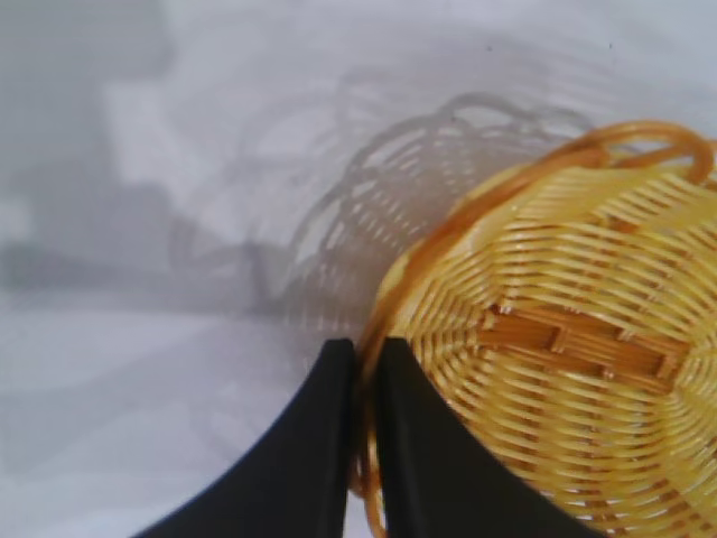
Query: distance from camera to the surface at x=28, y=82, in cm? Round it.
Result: 13
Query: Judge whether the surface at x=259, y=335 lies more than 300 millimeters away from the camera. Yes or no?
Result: no
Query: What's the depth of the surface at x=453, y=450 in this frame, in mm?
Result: 81
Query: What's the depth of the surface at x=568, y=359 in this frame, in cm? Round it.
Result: 16
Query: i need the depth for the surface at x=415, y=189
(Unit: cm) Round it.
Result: 17
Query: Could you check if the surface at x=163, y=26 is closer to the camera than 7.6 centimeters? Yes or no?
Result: no
